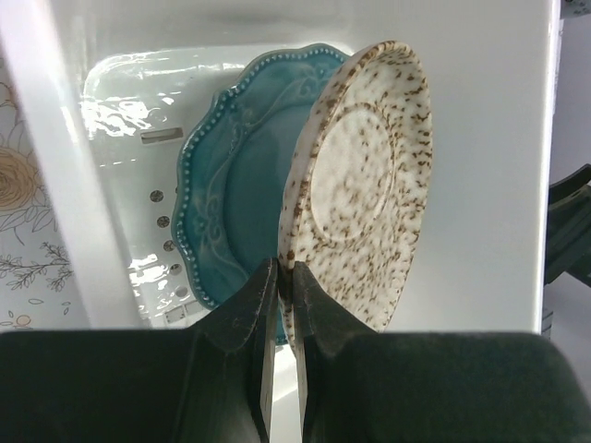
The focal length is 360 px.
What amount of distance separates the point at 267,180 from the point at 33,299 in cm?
17.5

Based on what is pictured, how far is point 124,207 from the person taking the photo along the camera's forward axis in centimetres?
23.8

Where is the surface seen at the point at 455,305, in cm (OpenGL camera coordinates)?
(14.8, -7.2, -31.8)

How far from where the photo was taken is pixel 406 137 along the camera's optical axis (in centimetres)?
17.8

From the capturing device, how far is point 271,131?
233mm

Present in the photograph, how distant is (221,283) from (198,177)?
67 millimetres

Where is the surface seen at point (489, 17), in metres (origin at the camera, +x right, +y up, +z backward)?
(0.127, 0.130, -0.225)

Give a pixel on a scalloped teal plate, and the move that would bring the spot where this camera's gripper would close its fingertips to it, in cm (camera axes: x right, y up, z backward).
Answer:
(226,184), offset (-3.6, 4.3, -7.1)

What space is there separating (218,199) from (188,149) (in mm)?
37

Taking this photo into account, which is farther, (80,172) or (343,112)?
(343,112)

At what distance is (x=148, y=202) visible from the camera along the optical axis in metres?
0.245

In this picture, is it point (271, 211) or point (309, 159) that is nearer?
point (309, 159)

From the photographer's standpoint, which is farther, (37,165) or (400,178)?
(37,165)

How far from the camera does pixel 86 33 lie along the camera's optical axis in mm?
200

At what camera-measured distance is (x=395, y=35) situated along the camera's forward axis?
0.888 feet

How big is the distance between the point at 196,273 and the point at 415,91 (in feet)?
0.489

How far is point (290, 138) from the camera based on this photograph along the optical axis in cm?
23.9

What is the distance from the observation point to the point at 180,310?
270mm
